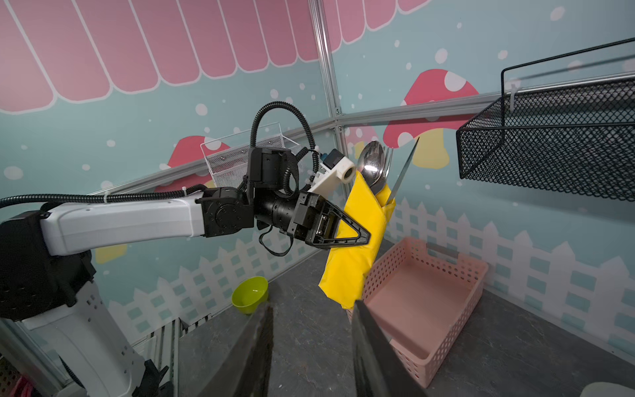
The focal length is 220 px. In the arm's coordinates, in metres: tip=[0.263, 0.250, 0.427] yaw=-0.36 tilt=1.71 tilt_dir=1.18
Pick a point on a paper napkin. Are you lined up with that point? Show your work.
Paper napkin: at (363, 250)
Where the gripper would land, going straight down: below the image
Offset right in the image ≈ 0.052 m
Offset up in the image ≈ 0.184 m
Image right, in the arm's axes = (cos(yaw), sin(yaw)) = (cos(-0.36), sin(-0.36)) = (0.936, -0.352)
Image up, in the arm's axes = (-sin(yaw), cos(yaw)) = (0.352, 0.936)
Move = offset right × image right + offset up × image up = 0.052 × (0.936, -0.352) + 0.184 × (0.352, 0.936) = (0.113, 0.154) m
Goal = tip + move = (0.263, 0.250) + (0.113, 0.154) = (0.376, 0.404) m
Length of the move = √(0.113² + 0.154²) = 0.191 m
Lined up (within 0.02 m)? 0.191 ≥ 0.02, so no
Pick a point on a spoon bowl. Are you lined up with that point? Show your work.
Spoon bowl: at (373, 163)
Where the gripper would land, going straight down: below the image
Offset right in the image ≈ 0.094 m
Offset up in the image ≈ 0.249 m
Image right, in the arm's axes = (cos(yaw), sin(yaw)) = (cos(-0.36), sin(-0.36)) = (0.936, -0.352)
Image up, in the arm's axes = (-sin(yaw), cos(yaw)) = (0.352, 0.936)
Move = offset right × image right + offset up × image up = 0.094 × (0.936, -0.352) + 0.249 × (0.352, 0.936) = (0.176, 0.200) m
Goal = tip + move = (0.263, 0.250) + (0.176, 0.200) = (0.439, 0.450) m
Length of the move = √(0.176² + 0.200²) = 0.266 m
Lined up (within 0.02 m)? 0.266 ≥ 0.02, so no
